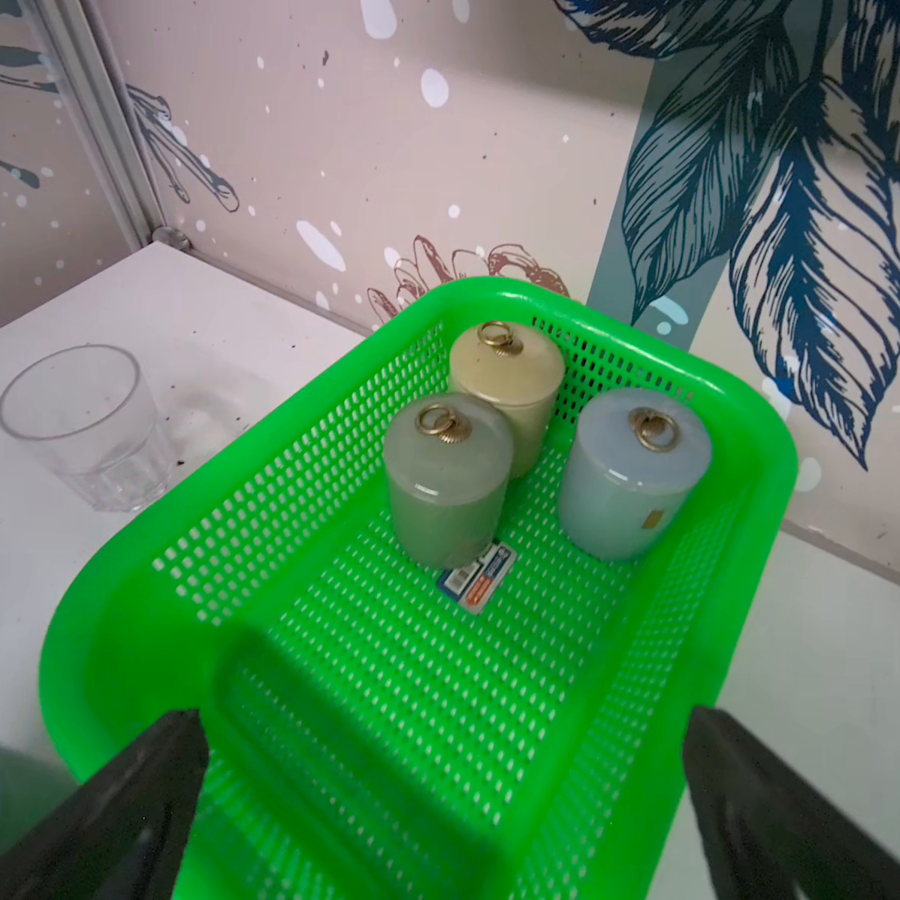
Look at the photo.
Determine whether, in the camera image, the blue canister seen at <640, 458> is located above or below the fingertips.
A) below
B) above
B)

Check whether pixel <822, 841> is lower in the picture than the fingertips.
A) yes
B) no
A)

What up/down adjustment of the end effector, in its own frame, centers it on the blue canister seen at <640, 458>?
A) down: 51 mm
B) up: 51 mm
A)

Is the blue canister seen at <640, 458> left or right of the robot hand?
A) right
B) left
A)

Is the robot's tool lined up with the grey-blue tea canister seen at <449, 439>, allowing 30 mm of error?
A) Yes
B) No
B)

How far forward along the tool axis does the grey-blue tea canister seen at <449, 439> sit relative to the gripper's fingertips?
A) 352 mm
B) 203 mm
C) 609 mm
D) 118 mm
B)

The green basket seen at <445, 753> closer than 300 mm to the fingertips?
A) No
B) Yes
B)

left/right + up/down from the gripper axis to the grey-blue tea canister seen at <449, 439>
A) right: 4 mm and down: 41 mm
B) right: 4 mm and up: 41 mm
A)

